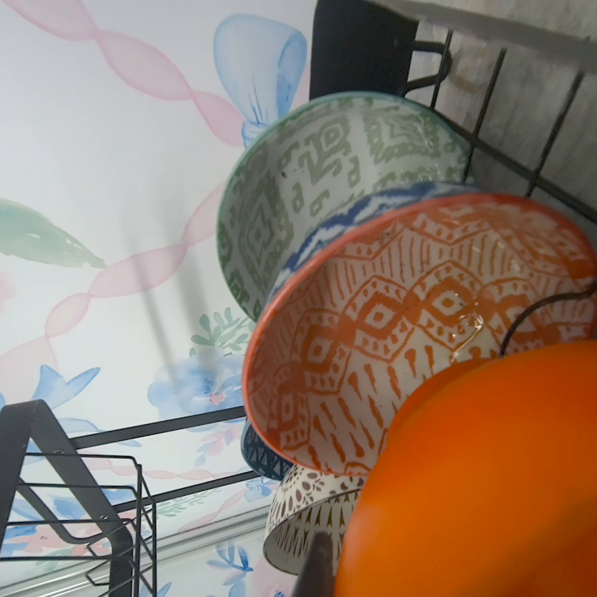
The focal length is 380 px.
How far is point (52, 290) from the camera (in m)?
0.324
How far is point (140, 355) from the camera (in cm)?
40.2
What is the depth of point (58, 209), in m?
0.283
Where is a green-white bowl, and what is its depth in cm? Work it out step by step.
Location: (353, 144)
Edge pixels: (218, 253), (428, 109)
Size in pixels = sqrt((428 - 218)**2 + (253 - 109)**2) = 255 px
Real size ~ 10.0 cm
Depth = focal length * real size / size in pixels = 380 * 10.0 / 255 = 14.9 cm
